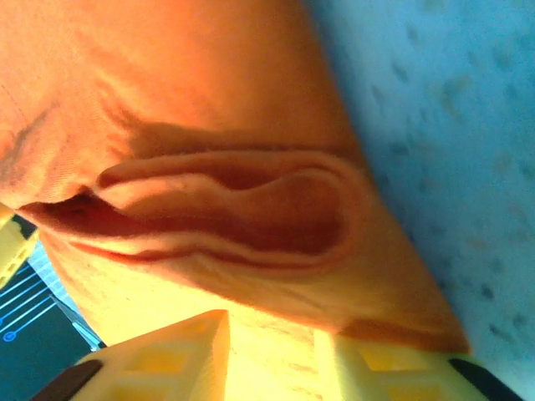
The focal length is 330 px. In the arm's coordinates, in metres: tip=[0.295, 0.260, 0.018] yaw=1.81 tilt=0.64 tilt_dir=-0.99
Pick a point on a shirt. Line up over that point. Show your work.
Shirt: at (233, 200)
Going straight down, the gripper lands at: (291, 301)
Offset right in the picture ~ -0.014 m
Offset up in the picture ~ 0.036 m
Picture right, in the arm's axes = (cos(yaw), sin(yaw)) = (cos(1.81), sin(1.81)) = (-0.237, 0.972)
Picture up, in the arm's axes = (-sin(yaw), cos(yaw)) = (-0.972, -0.237)
Move = offset right * picture right + offset up * picture up = -0.014 * (-0.237, 0.972) + 0.036 * (-0.972, -0.237) = (-0.032, -0.022) m
Target = tip + move = (0.295, 0.260) + (-0.032, -0.022) = (0.263, 0.238) m
Length of the move = sqrt((-0.032)**2 + (-0.022)**2) = 0.039 m
Lined up to begin with (within 0.02 m)? 0.039 >= 0.02, so no
